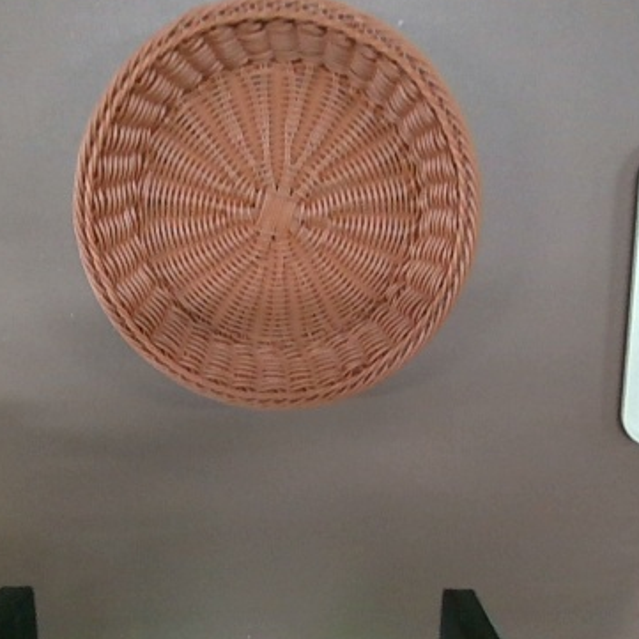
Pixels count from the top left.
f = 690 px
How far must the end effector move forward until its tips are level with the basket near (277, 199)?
Something like 40 centimeters.
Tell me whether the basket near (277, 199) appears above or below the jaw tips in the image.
The basket near (277, 199) appears above the jaw tips in the image.
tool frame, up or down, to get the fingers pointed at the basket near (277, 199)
It's up in the gripper's frame.
